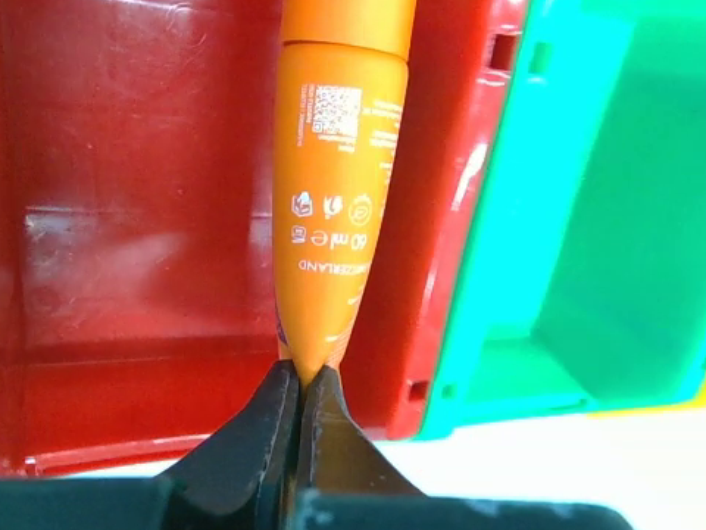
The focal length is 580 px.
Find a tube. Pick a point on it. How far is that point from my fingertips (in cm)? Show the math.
Where the fingertips would meet: pixel (305, 378), depth ≈ 14.9 cm
Tube: pixel (349, 6), depth ≈ 11.2 cm
Forward = object depth − fingertip depth = 11.2 − 14.9 = -3.7 cm
Right of the fingertips ≈ 1.0 cm
Down from the fingertips ≈ -7.6 cm
Total distance = √(forward² + right² + down²) = √((-3.7)² + 1.0² + (-7.6)²) = 8.5 cm
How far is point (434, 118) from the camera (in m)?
0.139
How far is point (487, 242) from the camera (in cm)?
14.6
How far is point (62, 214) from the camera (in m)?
0.179
